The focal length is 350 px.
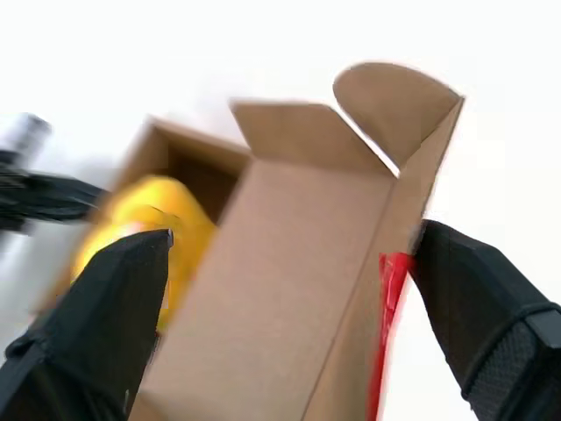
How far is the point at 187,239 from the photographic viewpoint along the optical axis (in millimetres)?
209

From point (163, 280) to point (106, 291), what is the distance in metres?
0.04

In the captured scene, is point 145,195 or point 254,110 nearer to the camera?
point 254,110

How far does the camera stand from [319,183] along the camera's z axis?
16.8 centimetres

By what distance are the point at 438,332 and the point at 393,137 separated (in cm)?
7.4

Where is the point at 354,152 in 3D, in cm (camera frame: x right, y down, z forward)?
(3.6, -2.6, 15.2)

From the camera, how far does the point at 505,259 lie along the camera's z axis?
6.9cm

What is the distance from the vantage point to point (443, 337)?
0.08 m

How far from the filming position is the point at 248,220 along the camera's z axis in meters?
0.18

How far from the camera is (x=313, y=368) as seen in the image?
13.3 cm

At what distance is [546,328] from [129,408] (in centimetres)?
8.1

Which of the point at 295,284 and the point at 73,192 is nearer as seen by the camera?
the point at 295,284

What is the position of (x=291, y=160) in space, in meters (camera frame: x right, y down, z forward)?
(0.009, -0.025, 0.179)

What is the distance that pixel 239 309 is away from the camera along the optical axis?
15.6 cm

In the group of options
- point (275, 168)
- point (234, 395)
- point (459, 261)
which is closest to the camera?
point (459, 261)

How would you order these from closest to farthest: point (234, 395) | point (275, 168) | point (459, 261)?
point (459, 261)
point (234, 395)
point (275, 168)

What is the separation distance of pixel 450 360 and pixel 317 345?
68mm

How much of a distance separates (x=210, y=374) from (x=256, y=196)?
8.8cm

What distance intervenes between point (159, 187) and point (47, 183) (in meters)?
0.09

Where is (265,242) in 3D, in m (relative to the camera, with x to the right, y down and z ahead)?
(-0.004, 0.016, 0.166)

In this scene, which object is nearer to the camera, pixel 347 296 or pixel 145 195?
pixel 347 296

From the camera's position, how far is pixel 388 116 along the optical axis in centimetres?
12.1

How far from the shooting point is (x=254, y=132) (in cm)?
17.8
